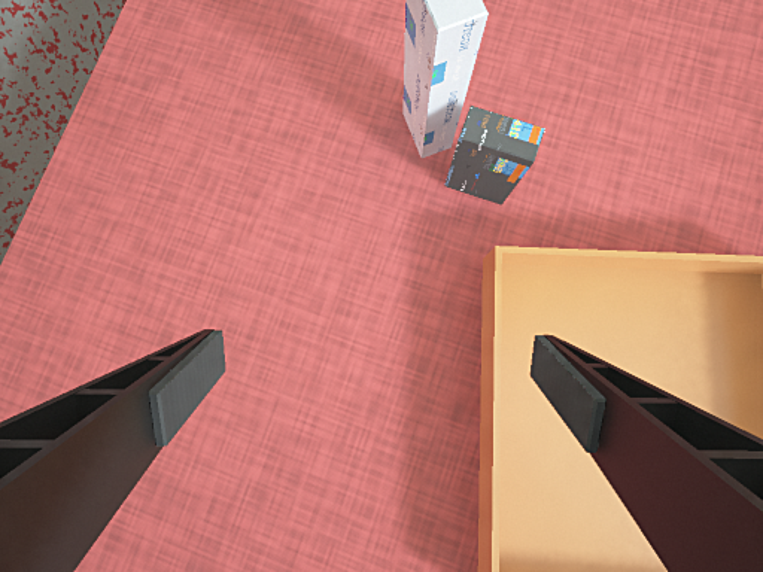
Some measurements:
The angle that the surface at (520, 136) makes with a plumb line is 90 deg.
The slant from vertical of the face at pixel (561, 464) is 90 deg.
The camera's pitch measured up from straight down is 8 deg.
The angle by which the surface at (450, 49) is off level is 90 deg.
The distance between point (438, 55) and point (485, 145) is 2 inches.
